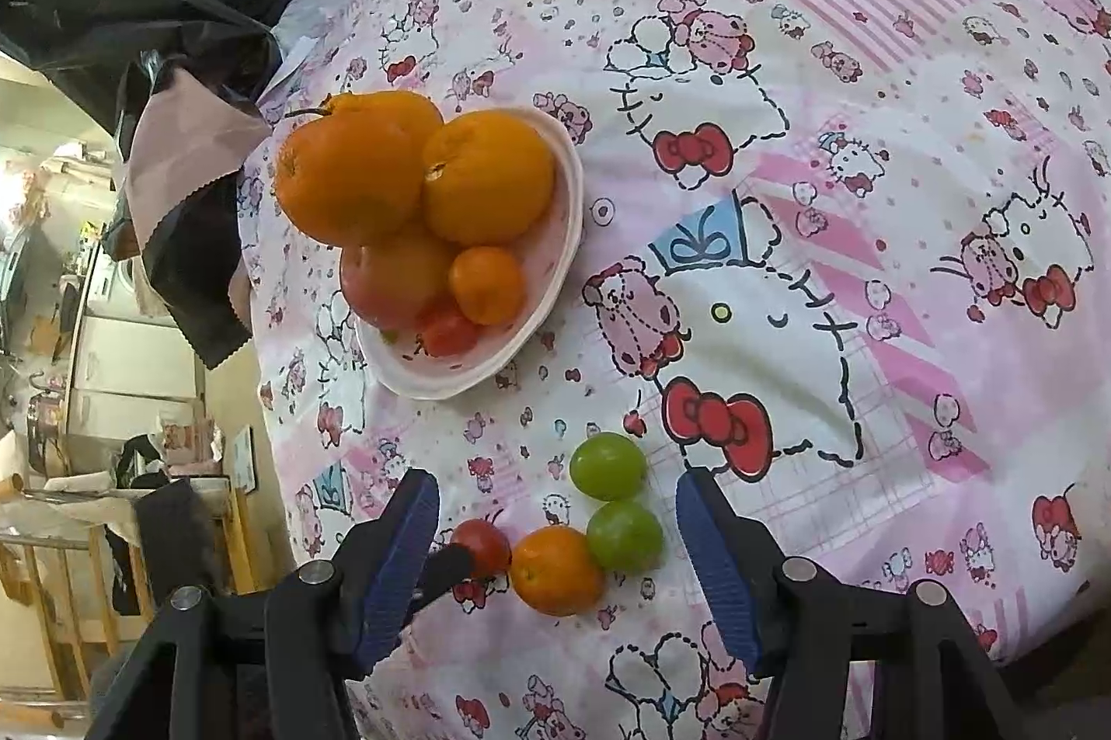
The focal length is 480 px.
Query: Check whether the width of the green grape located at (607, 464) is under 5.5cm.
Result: Yes
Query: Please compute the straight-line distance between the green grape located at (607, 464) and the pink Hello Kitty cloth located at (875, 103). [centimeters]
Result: 21.2cm
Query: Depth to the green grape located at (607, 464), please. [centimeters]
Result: 20.7cm
